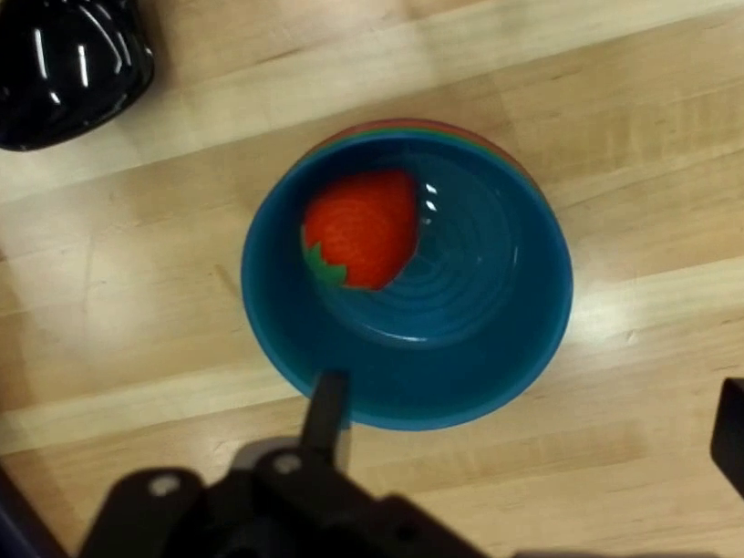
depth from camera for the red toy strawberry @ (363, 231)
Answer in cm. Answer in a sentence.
Seen from the camera, the red toy strawberry @ (363, 231) lies at a depth of 25 cm.
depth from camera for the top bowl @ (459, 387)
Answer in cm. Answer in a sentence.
Seen from the camera, the top bowl @ (459, 387) lies at a depth of 29 cm.
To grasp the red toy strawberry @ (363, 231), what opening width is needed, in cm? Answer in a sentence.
The width across the red toy strawberry @ (363, 231) works out to 5 cm.
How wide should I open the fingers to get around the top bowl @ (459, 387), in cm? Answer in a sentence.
The true width of the top bowl @ (459, 387) is 12 cm.
